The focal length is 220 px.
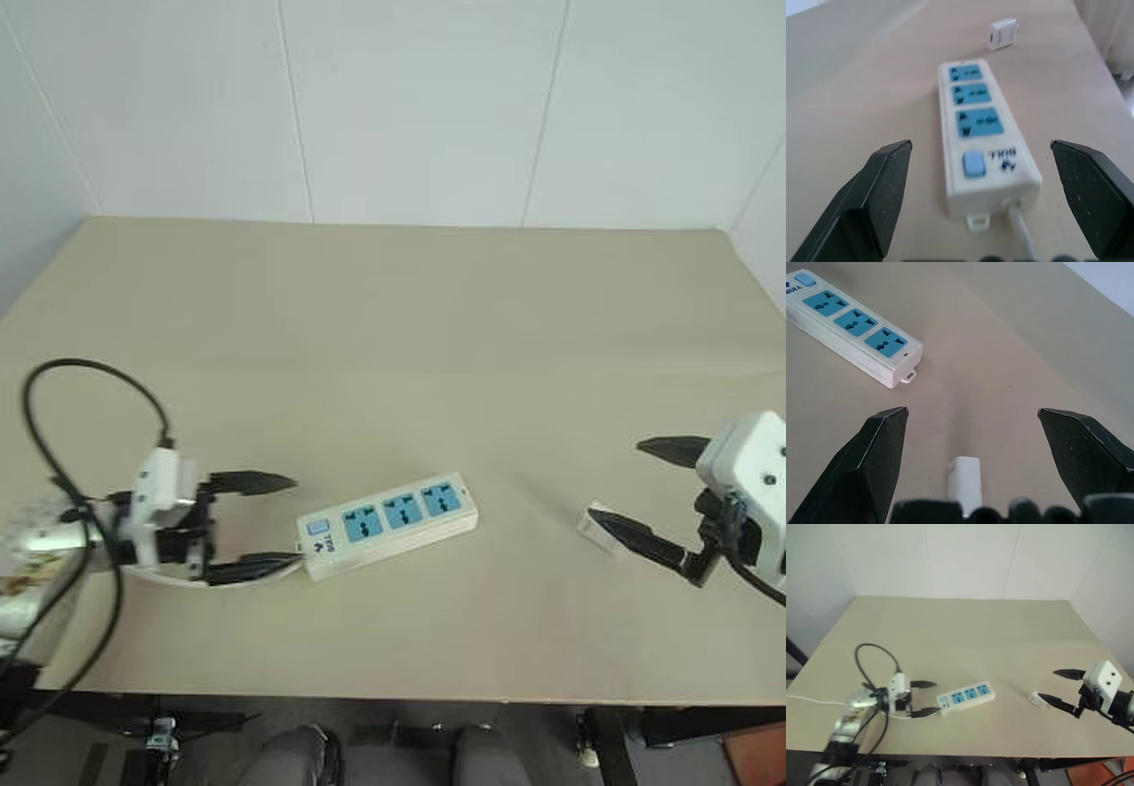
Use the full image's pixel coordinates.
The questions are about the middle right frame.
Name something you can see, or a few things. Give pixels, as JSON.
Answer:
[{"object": "charger", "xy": [965, 485]}]

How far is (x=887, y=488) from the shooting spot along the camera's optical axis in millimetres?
74

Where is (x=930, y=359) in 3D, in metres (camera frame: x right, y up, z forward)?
(-0.031, 0.037, 0.245)

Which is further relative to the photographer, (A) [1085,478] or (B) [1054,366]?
(B) [1054,366]

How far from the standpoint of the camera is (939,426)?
20.9cm

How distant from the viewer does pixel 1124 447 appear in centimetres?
6.3

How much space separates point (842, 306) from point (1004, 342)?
206 millimetres

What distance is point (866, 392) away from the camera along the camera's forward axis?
203mm

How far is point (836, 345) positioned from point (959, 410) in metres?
0.134

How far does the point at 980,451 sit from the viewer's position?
20.6cm

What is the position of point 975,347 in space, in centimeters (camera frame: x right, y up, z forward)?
(2.4, 5.8, 28.0)

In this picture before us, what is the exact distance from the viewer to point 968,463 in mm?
175

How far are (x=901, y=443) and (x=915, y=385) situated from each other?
13.3cm

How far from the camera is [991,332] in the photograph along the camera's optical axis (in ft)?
1.011

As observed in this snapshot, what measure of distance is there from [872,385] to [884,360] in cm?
3.4

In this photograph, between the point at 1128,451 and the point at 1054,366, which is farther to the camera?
the point at 1054,366

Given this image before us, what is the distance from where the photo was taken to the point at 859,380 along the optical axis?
206 mm
